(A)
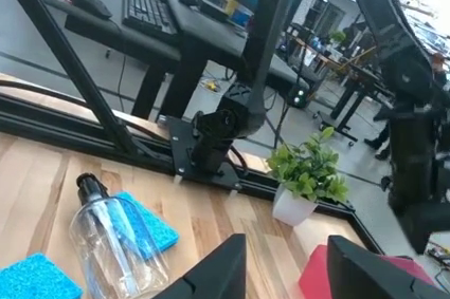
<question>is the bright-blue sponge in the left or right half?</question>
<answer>left</answer>
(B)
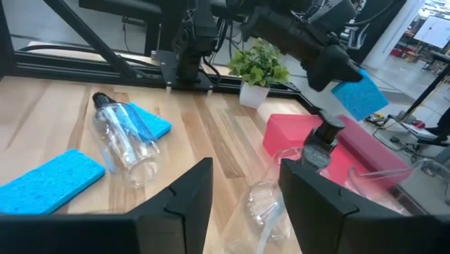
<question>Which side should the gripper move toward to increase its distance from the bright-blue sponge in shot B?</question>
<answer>right</answer>
